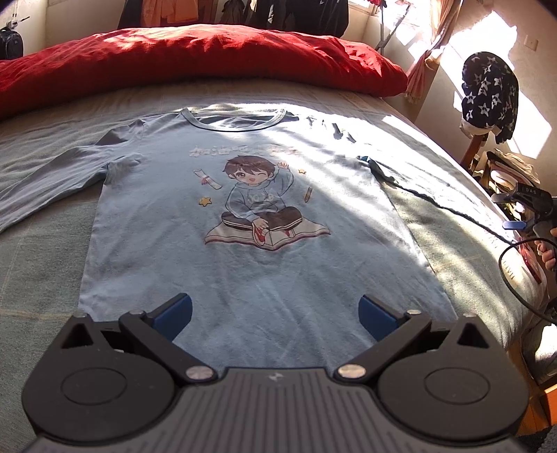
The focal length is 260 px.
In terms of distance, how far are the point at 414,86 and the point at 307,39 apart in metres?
1.367

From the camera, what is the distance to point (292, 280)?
0.754 feet

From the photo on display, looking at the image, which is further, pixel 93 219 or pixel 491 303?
pixel 491 303

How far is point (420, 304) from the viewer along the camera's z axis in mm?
236

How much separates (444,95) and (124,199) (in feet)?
6.524

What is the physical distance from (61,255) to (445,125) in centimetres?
201.1

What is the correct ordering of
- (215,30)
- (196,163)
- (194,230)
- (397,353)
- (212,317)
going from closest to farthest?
(397,353), (212,317), (194,230), (196,163), (215,30)

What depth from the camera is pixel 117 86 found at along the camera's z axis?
503mm

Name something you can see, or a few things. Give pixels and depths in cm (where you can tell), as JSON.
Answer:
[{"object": "light blue long-sleeved shirt", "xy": [251, 264], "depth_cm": 23.5}, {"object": "bed", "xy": [45, 264]}, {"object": "black cable", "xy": [502, 273]}, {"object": "red duvet", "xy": [195, 56], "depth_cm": 53.3}]

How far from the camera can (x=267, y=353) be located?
0.182m

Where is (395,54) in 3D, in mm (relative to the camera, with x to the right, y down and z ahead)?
(1083, -1626, 1735)

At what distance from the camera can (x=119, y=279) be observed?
0.196 meters

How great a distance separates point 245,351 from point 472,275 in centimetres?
32.0

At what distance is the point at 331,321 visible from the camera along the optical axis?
21.0 cm

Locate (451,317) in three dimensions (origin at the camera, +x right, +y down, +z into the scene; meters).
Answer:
(0.194, 0.091, 0.229)

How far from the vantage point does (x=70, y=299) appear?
0.172m

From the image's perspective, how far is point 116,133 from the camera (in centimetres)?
35.1

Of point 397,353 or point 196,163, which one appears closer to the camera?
point 397,353
